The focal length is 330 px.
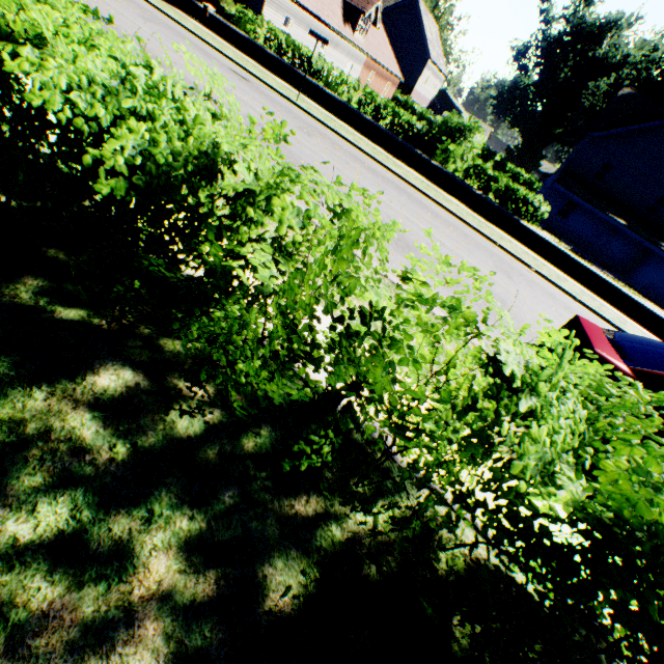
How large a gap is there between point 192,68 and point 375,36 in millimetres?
42554

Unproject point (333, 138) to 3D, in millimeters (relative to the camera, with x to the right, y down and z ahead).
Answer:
(61, -7549, 12953)

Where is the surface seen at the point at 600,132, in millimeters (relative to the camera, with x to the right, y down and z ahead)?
(21445, -15970, 26547)

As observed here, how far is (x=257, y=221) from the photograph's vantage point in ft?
7.66

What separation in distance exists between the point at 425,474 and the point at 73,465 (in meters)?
2.08

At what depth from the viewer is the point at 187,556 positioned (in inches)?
75.5

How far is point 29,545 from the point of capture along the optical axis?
167cm

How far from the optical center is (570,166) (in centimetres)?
2856

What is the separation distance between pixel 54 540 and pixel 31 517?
17cm

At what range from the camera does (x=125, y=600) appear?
1.68m

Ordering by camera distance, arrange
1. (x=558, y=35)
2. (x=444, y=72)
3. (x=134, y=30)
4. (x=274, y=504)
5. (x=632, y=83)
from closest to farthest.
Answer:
(x=274, y=504) < (x=134, y=30) < (x=632, y=83) < (x=444, y=72) < (x=558, y=35)

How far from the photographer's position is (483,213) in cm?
1543

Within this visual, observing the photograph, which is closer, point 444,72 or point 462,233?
point 462,233

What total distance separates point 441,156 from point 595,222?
73.2 ft

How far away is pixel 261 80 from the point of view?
47.4ft

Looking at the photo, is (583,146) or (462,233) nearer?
(462,233)

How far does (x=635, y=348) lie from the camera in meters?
4.70

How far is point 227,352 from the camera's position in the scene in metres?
3.06

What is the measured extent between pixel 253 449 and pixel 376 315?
1562 millimetres

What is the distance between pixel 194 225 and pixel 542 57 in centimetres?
8796

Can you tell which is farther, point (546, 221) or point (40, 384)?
point (546, 221)

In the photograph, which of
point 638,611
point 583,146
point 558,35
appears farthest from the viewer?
point 558,35

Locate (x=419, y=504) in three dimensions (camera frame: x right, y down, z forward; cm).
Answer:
(45, 88, 170)
